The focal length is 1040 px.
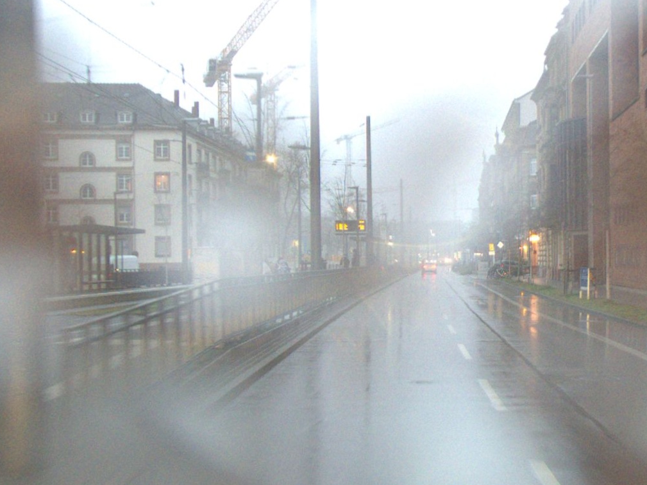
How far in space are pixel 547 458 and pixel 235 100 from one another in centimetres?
1270

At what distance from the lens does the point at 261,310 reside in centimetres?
1825

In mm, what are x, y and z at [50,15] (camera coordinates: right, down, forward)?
(-1946, -1555, 7649)

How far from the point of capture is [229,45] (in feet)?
64.7

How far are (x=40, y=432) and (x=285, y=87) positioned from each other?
13.0 meters

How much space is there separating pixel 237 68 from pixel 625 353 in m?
12.6

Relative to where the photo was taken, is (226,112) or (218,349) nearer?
(218,349)

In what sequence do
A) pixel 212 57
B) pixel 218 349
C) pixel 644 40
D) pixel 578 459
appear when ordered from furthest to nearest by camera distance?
pixel 644 40 → pixel 212 57 → pixel 218 349 → pixel 578 459

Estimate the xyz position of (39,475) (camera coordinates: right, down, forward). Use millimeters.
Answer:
(-2020, 1584, 7566)

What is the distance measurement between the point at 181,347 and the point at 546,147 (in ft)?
215

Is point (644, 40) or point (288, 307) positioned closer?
point (288, 307)

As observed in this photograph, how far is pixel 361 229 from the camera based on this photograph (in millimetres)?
56342

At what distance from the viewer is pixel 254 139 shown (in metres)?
19.9

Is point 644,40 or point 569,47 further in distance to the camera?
point 569,47

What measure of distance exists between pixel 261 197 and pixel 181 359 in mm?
8308

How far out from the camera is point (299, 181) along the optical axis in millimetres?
19867

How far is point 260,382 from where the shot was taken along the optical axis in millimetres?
13745

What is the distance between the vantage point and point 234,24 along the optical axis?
19610 mm

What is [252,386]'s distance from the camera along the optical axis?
43.1ft

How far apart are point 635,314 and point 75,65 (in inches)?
1018

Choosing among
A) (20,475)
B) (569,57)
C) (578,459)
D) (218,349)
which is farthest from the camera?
(569,57)

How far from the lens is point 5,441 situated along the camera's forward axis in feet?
24.9

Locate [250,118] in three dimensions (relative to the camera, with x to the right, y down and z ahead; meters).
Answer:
(-1.36, -2.22, 19.76)
